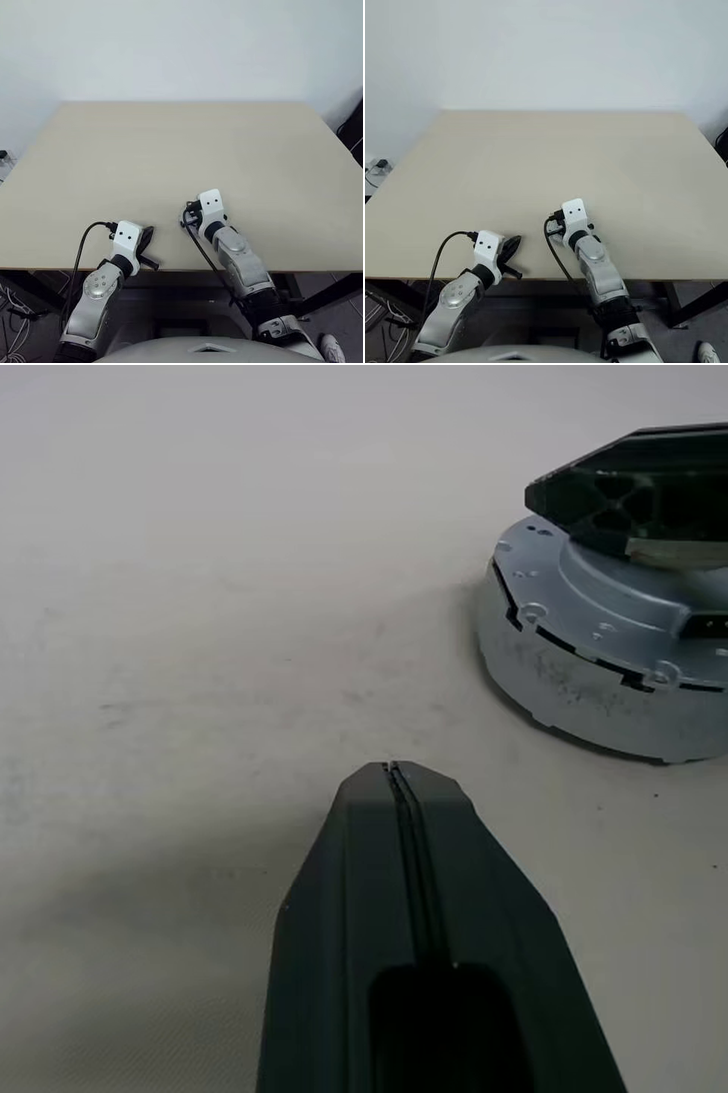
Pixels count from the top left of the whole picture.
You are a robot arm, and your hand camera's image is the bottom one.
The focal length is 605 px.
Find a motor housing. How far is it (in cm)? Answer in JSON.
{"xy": [642, 661], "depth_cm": 14.4}
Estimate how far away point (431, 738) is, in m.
0.160
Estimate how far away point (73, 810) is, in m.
0.137
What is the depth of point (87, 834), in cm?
13.3
